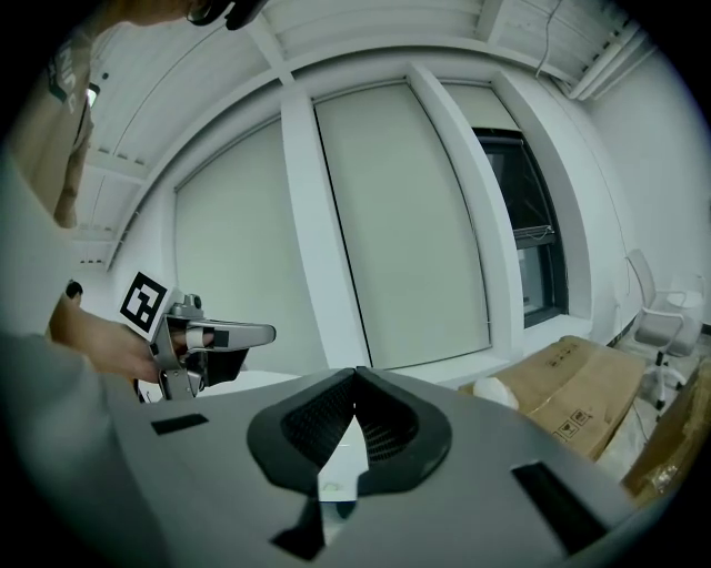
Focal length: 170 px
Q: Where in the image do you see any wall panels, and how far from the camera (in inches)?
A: (410, 222), 36.5 in
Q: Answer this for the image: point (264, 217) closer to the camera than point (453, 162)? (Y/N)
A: N
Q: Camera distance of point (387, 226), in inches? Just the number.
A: 37.4
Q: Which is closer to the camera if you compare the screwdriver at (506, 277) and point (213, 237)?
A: no screwdriver in view
